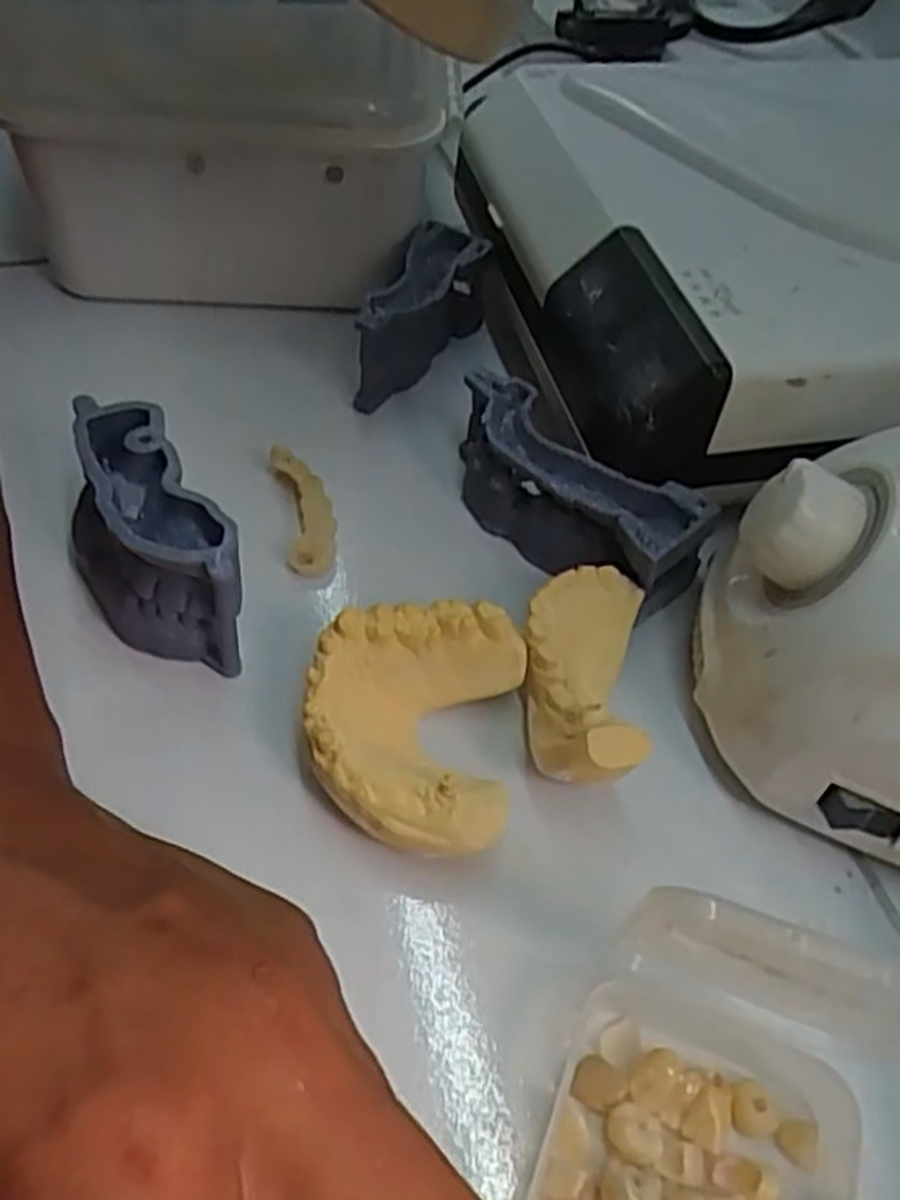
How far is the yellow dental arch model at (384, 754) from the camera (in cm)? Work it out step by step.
Edges: (443, 599), (443, 856)
Real size ≈ 6.3 cm
Apparent size = 856 − 599 = 257 px
Focal length ≈ 910 px
Depth = focal length × real size / apparent size = 910 × 6.3 / 257 = 22.3 cm
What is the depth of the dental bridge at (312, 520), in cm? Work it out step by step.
Edges: (288, 449), (314, 579)
Real size ≈ 4.0 cm
Apparent size = √((314 − 288)² + (579 − 449)²) = 133 px
Depth = focal length × real size / apparent size = 910 × 4.0 / 133 = 27.4 cm
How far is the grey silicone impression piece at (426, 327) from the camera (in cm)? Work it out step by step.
Edges: (476, 236), (356, 410)
Real size ≈ 7.4 cm
Apparent size = √((476 − 356)² + (410 − 236)²) = 211 px
Depth = focal length × real size / apparent size = 910 × 7.4 / 211 = 31.9 cm
